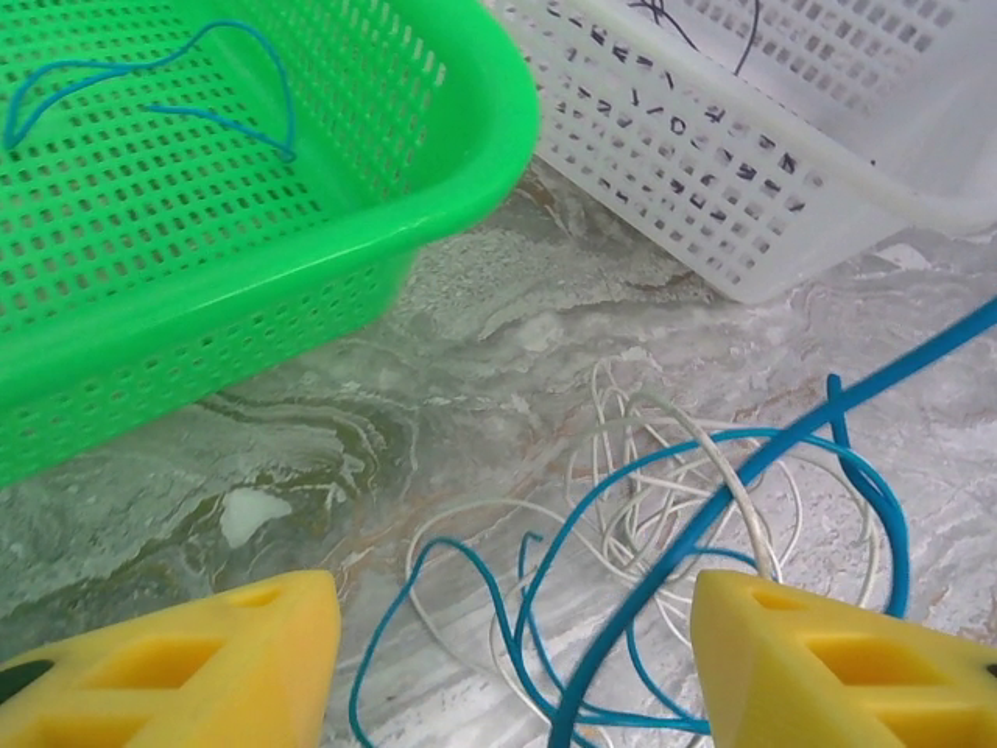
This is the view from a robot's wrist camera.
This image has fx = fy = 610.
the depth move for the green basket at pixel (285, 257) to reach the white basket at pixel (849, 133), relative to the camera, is farther
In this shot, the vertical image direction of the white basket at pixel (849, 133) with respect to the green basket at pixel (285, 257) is up.
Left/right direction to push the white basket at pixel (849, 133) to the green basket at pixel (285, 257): left.
